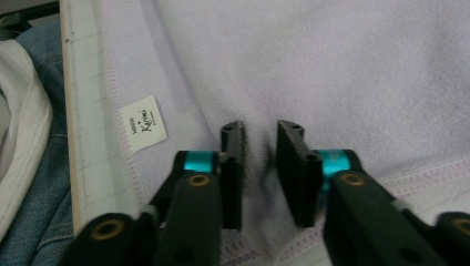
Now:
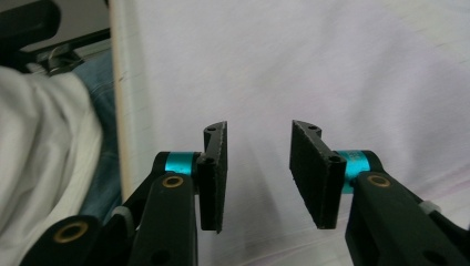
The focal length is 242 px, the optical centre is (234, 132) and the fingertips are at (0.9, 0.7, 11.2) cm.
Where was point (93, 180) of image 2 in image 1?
[40, 166]
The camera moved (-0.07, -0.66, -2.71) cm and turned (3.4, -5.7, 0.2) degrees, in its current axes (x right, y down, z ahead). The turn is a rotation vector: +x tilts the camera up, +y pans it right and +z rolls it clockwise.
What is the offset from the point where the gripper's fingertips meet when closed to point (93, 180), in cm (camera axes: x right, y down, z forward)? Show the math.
In image 1: (40, 166)
Lens distortion: small
With the camera's turn undone = (40, 166) rotated by (-3.4, 5.7, -0.2) degrees = (75, 178)
Parallax in x = 75 − 93 = -18 px
Pixels from centre = 75 − 234 = -159 px
Depth = (focal length × move right − pixels from centre × move ahead) / parallax = (242 × (-0.07) − (-159) × (-2.71)) / (-18) = (-16.94 − 430.89) / (-18) = -447.83 / (-18) = 24.9 cm
Right of the camera = (x − centre x) × depth / focal length = (93 − 234) × 24.9 / 242 = -14.5 cm
Down from the camera = (y − centre y) × depth / focal length = (180 − 132) × 24.9 / 242 = 4.9 cm
Offset = (right, down, depth) − fingertips = (-14.5, 4.9, 24.9) − (0.9, 0.7, 11.2) = (-15.4, 4.2, 13.7) cm
Would the fingertips close on that exact spot? no
